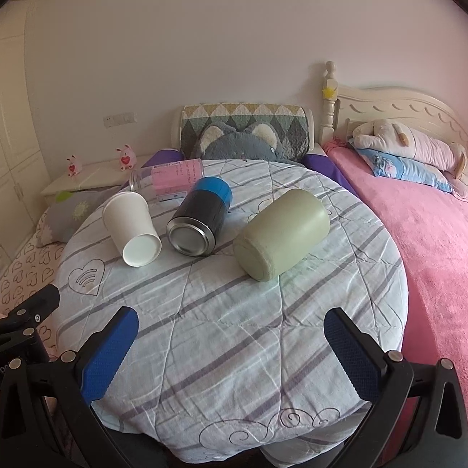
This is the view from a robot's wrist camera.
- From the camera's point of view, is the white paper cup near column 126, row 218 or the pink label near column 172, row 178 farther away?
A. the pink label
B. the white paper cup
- A
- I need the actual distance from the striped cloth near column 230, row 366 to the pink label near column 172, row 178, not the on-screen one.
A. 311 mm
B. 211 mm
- A
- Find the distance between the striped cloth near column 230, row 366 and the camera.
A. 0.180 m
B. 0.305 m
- A
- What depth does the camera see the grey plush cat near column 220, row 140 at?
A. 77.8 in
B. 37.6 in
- B
